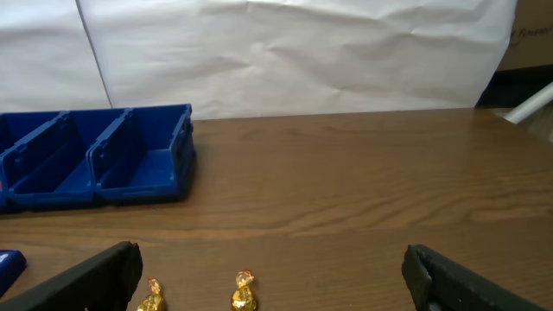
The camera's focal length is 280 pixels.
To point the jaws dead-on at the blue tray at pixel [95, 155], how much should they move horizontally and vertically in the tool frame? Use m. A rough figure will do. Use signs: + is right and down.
[-0.22, 0.09]
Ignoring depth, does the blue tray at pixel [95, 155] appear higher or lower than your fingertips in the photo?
higher
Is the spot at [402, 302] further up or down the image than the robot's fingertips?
down
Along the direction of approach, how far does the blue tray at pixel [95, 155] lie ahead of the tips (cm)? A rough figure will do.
22
